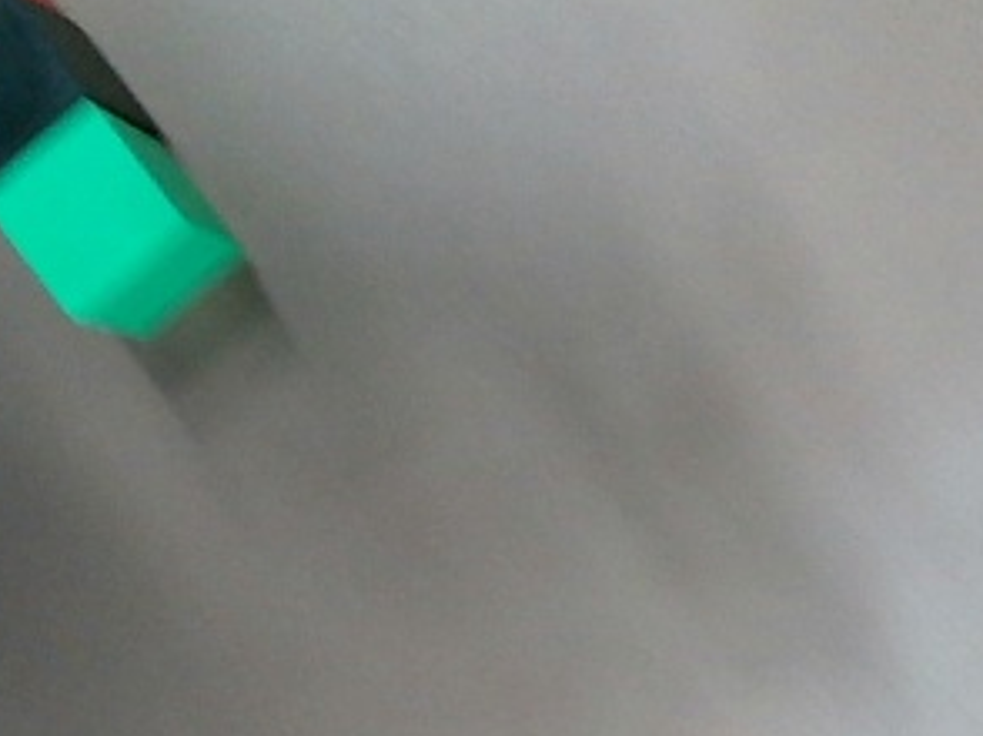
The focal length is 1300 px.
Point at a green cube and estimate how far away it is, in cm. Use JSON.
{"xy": [98, 205], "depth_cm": 28.8}
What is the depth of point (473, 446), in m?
0.322
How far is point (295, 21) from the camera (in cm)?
32.1
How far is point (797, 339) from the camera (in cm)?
31.4
